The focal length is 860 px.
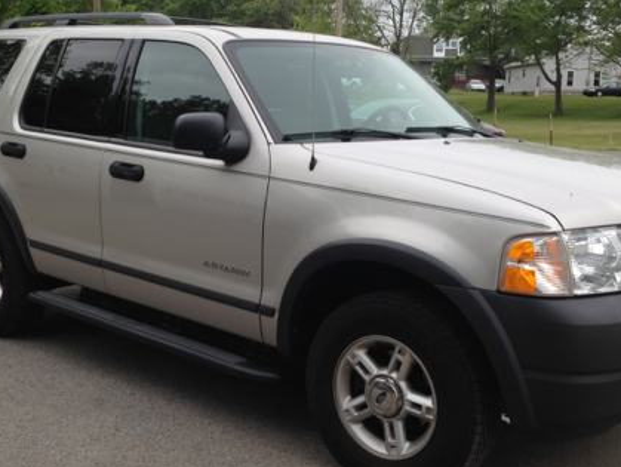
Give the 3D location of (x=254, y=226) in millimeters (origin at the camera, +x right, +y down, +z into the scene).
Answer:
(-248, -33, 3803)

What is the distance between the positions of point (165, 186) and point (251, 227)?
23.7 inches

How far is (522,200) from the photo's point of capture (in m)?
3.13

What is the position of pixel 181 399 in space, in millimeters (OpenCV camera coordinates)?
(-680, 875, 4541)

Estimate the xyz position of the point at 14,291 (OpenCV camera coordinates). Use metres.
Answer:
(-1.82, 0.35, 5.29)

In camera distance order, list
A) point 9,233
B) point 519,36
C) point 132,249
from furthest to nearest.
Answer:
point 519,36 → point 9,233 → point 132,249

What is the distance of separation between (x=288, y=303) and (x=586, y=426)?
51.2 inches

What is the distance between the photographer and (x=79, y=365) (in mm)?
5074

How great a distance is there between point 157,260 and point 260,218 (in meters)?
0.74

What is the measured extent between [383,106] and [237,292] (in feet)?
4.26

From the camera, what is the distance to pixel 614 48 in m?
53.6

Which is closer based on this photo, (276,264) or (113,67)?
(276,264)

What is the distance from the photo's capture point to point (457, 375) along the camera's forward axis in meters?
3.16

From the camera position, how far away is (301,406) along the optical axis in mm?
4512

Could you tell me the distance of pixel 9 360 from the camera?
5.10 meters

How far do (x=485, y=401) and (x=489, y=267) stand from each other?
51 centimetres

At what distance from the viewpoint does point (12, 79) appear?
5.28m

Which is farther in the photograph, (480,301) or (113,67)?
(113,67)

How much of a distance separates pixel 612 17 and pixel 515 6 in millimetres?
7055

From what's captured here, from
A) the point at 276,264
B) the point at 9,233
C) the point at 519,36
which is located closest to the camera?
the point at 276,264

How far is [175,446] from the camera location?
12.9 feet

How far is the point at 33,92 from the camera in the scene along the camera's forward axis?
5.13 meters
